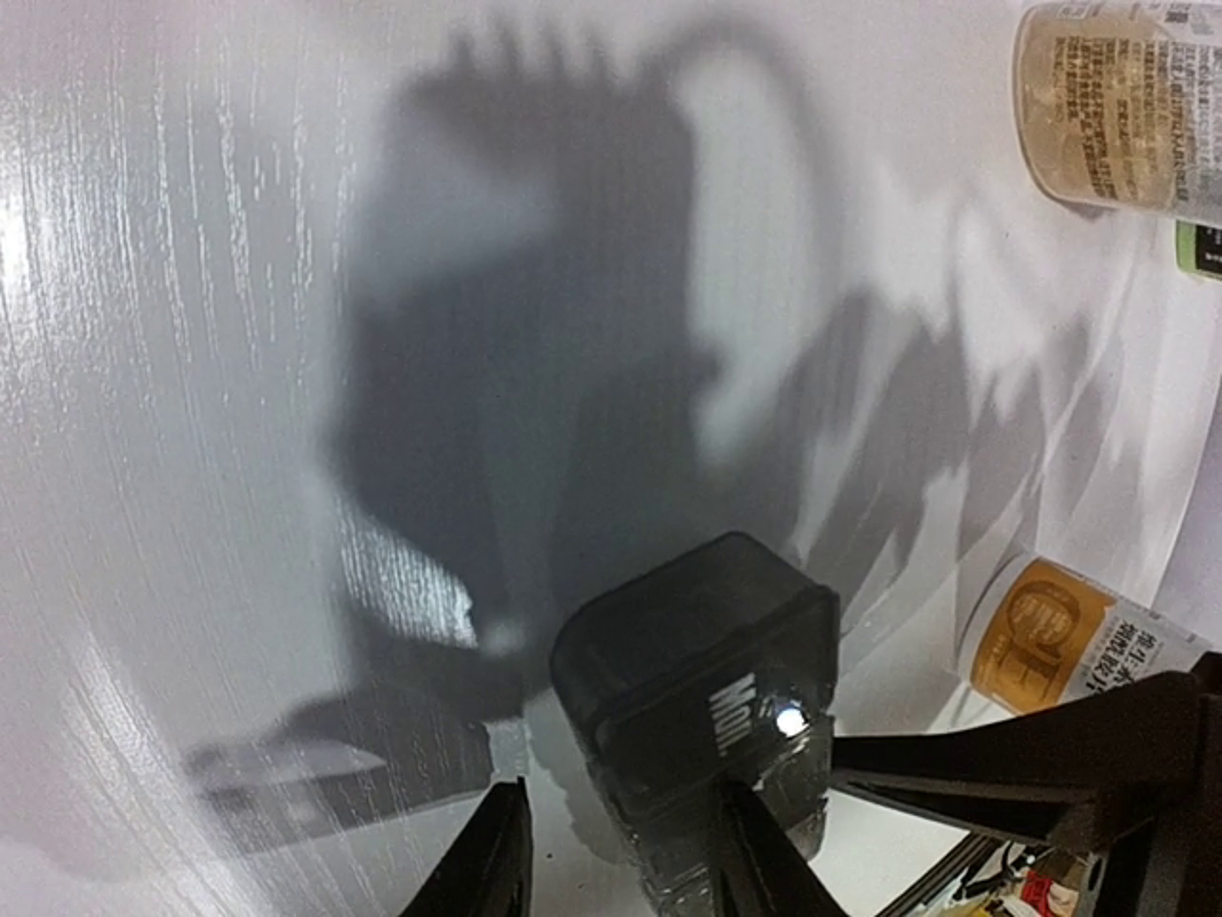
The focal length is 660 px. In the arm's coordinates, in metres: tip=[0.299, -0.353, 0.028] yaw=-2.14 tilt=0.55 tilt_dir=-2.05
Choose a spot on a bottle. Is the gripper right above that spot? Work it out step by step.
Bottle: pixel (1096, 77)
Where the gripper would land: (611, 808)
Offset right in the image ≈ 0.104 m
Offset up in the image ≈ 0.119 m
Image right, in the arm's axes = (cos(yaw), sin(yaw)) = (cos(-2.14), sin(-2.14)) = (-0.539, -0.842)
Image up, in the arm's axes = (-sin(yaw), cos(yaw)) = (0.842, -0.539)
Move = offset right × image right + offset up × image up = 0.104 × (-0.539, -0.842) + 0.119 × (0.842, -0.539) = (0.044, -0.152) m
Target = tip + move = (0.299, -0.353) + (0.044, -0.152) = (0.343, -0.505) m
Length of the move = √(0.044² + (-0.152)²) = 0.158 m
Lined up (within 0.02 m)? 0.158 ≥ 0.02, so no
